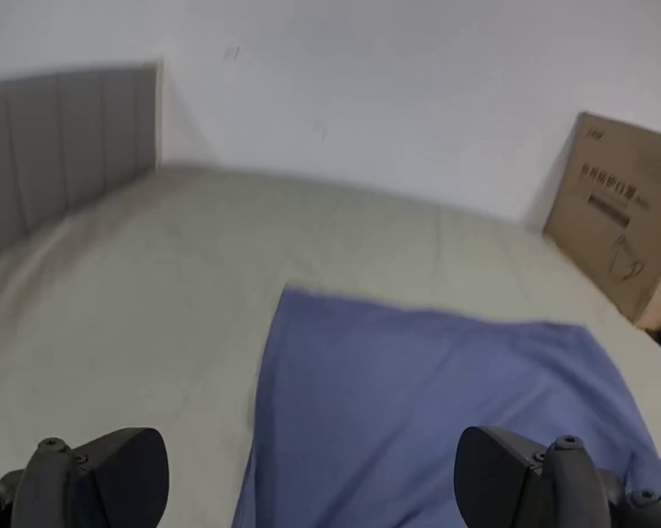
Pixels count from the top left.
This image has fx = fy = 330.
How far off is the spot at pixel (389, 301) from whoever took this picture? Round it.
Around 53 cm
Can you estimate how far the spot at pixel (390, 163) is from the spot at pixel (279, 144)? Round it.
Around 39 cm
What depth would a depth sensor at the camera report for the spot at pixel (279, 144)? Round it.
Around 108 cm
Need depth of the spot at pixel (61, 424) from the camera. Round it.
Around 23 cm
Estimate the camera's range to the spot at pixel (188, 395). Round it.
Around 31 cm
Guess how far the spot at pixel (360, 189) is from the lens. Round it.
Around 107 cm
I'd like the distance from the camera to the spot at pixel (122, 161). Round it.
Around 84 cm
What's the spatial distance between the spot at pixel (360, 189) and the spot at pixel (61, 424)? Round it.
Around 101 cm
